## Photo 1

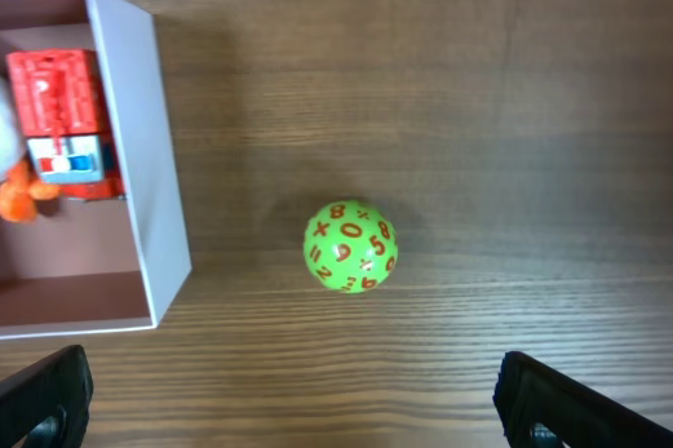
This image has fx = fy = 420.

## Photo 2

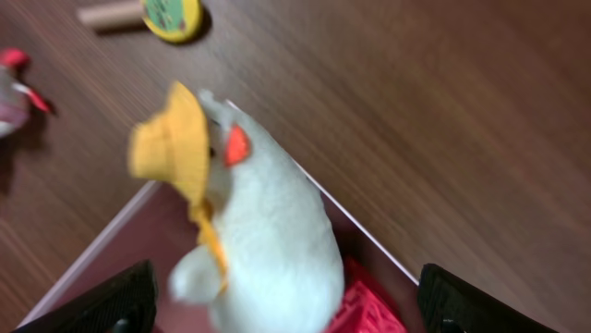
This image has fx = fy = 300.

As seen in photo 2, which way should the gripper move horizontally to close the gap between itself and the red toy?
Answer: left
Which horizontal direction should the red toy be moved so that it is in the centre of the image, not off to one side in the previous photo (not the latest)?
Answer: right
